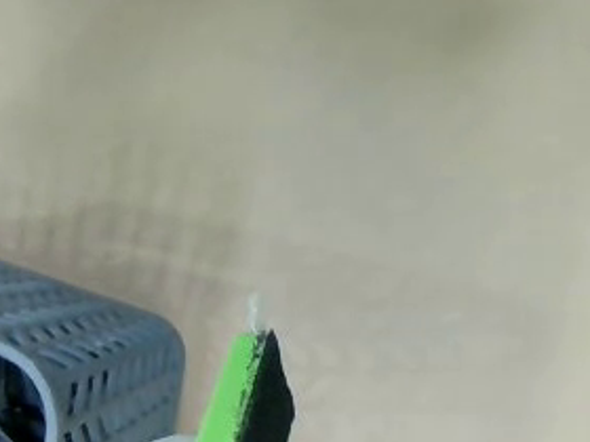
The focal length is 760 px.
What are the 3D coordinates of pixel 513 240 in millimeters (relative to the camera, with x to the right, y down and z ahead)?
(93, 10, 319)

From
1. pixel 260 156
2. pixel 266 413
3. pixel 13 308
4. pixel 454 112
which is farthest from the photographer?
pixel 260 156

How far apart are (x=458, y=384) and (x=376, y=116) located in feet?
0.41

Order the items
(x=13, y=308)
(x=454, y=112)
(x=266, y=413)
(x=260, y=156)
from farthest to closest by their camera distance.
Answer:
(x=260, y=156)
(x=454, y=112)
(x=13, y=308)
(x=266, y=413)

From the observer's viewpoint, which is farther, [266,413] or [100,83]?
[100,83]

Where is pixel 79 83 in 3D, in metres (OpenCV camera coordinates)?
(-0.109, -0.067, 0.370)

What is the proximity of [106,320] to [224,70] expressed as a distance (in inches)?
4.97

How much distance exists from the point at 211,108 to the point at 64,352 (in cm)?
14.0

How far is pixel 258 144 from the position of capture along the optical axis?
347 mm

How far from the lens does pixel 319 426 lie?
345mm

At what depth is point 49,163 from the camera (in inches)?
14.84

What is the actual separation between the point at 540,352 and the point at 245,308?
0.13 meters

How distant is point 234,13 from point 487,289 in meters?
0.17

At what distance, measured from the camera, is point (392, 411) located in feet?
1.10

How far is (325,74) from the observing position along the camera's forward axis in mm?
337

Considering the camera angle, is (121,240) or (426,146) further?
(121,240)

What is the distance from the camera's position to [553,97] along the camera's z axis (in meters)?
0.31

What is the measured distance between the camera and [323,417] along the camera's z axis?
0.34m

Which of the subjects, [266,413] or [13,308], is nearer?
[266,413]

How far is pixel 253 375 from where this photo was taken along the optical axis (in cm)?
12.4

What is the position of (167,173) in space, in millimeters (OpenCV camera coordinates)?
(-60, -22, 359)

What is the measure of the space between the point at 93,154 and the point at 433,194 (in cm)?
16.6

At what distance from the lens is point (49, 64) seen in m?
0.38
